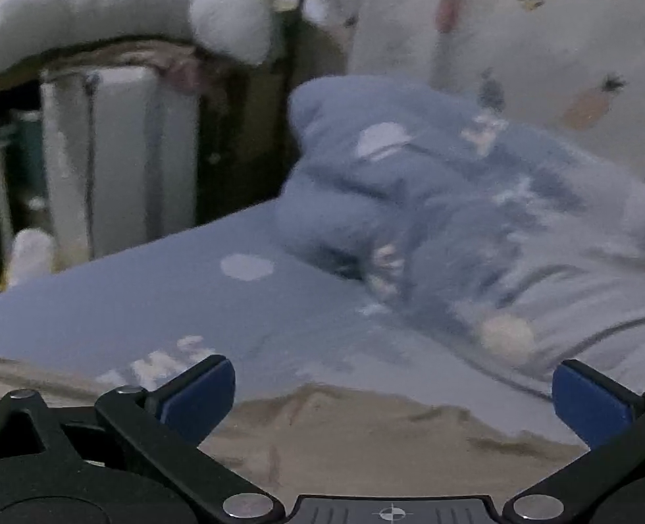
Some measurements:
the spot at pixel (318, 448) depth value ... 53.9 cm.
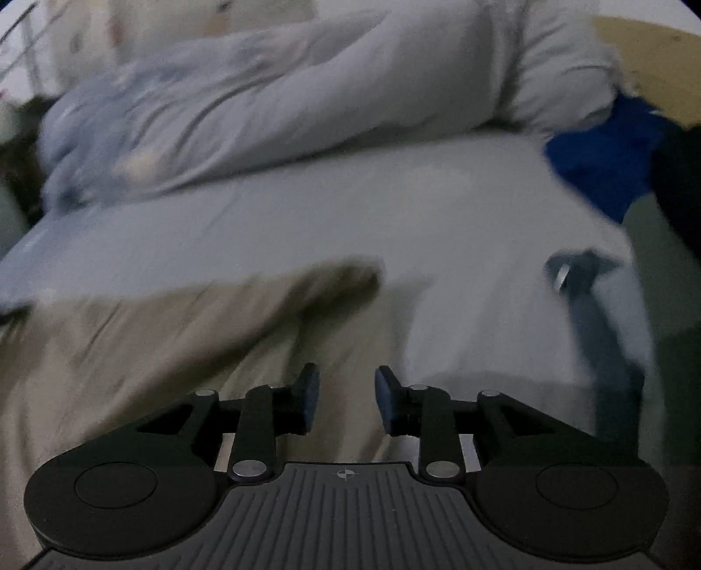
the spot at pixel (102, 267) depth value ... 38.2 cm.
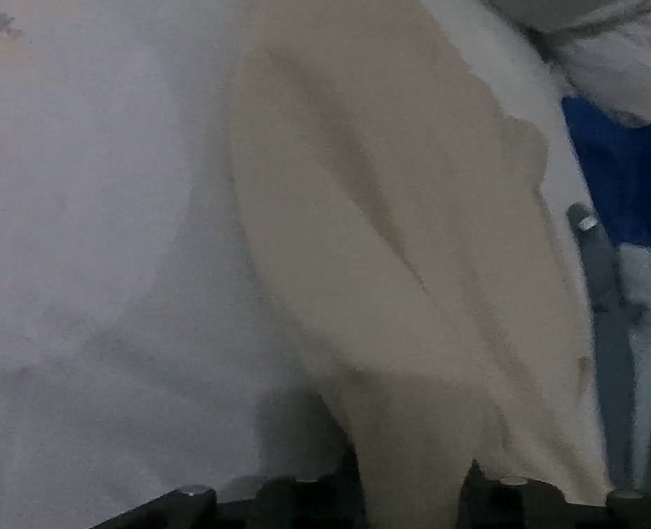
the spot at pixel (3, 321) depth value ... 11.1 cm.
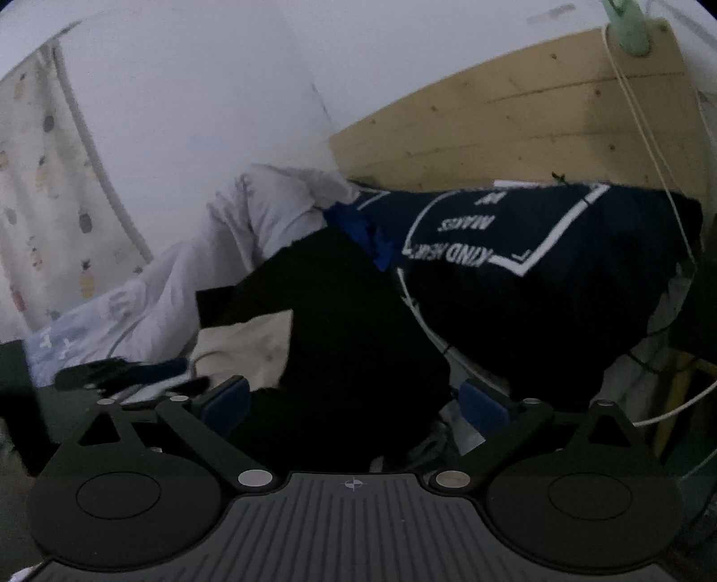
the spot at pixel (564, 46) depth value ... 35.4 cm.
